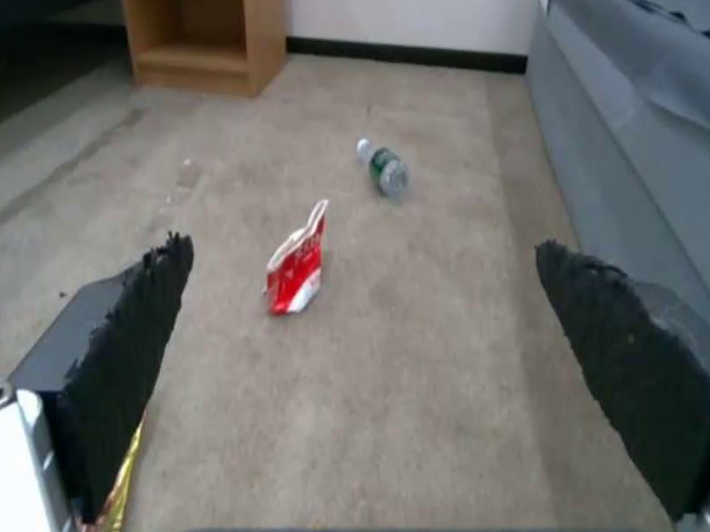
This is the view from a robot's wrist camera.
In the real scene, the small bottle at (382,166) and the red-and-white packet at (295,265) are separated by 28.3 cm, point to point.
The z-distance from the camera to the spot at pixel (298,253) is 64.1 cm.
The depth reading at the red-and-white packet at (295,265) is 67.4 cm.
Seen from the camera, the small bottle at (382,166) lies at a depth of 86.2 cm.
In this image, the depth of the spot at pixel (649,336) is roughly 8.6 cm.
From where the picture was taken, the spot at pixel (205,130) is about 109.5 cm away.
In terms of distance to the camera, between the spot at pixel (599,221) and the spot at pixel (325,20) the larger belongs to the spot at pixel (325,20).
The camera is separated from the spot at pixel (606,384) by 10.0 cm.
